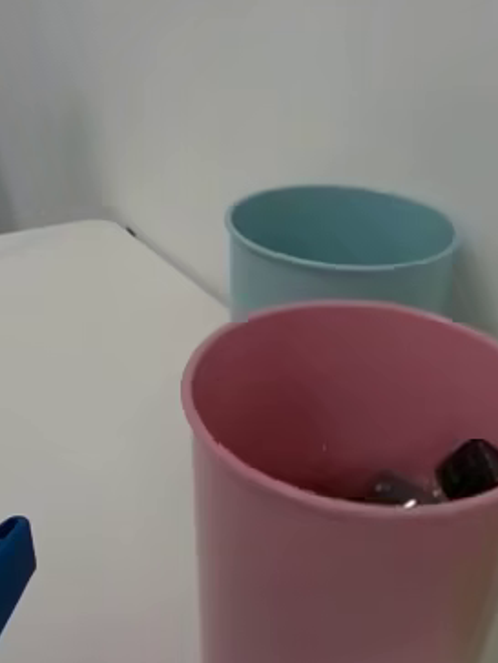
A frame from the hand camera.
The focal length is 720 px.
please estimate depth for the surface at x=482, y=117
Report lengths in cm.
49.0 centimeters
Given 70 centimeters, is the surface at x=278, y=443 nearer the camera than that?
yes
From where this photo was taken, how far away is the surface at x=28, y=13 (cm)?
119.0 centimeters
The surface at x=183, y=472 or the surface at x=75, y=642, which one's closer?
the surface at x=75, y=642
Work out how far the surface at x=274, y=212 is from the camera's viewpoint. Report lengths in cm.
56.3 centimeters
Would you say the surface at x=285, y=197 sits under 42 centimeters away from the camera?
no
